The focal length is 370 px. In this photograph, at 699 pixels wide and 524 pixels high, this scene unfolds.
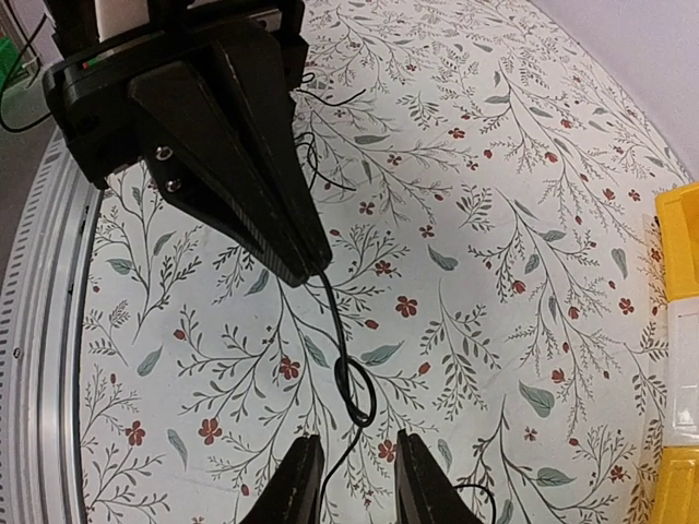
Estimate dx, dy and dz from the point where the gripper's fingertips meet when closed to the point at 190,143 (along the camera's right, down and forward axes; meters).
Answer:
(-0.046, -0.085, 0.001)

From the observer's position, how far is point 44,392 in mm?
234

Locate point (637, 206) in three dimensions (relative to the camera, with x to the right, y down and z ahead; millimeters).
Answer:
(306, -56, 314)

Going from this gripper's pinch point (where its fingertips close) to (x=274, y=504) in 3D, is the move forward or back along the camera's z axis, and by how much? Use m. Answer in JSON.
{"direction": "back", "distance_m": 0.032}

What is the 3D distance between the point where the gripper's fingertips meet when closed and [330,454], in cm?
15.1

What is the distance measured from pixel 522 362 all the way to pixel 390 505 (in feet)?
0.452

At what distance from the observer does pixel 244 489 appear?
210mm

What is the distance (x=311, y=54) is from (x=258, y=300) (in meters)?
0.343

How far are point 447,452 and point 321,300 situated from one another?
141mm

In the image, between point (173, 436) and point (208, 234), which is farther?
point (208, 234)

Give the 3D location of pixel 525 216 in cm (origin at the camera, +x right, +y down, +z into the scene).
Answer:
(15.7, -3.9, 30.8)

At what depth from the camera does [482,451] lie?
21.9cm

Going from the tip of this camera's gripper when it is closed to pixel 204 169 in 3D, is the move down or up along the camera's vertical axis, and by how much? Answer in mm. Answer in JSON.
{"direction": "up", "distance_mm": 78}

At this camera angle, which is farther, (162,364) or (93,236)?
(93,236)

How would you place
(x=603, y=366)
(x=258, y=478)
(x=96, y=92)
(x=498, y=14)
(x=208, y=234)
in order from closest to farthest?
(x=96, y=92) < (x=258, y=478) < (x=603, y=366) < (x=208, y=234) < (x=498, y=14)

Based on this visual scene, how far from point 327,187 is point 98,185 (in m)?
0.216

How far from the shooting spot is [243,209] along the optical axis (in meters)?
0.102

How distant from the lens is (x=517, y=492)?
0.203 metres

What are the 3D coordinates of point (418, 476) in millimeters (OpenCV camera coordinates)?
(15, 47, 71)

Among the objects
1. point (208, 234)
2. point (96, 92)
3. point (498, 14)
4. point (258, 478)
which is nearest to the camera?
point (96, 92)

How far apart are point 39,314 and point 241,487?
0.252 metres

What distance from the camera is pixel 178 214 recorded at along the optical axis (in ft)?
1.039

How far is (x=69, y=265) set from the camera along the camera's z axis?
29.3 centimetres

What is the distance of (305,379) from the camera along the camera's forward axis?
248 millimetres

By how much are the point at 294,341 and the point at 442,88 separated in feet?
1.072

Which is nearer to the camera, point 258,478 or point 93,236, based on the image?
point 258,478

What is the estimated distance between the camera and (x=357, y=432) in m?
0.229
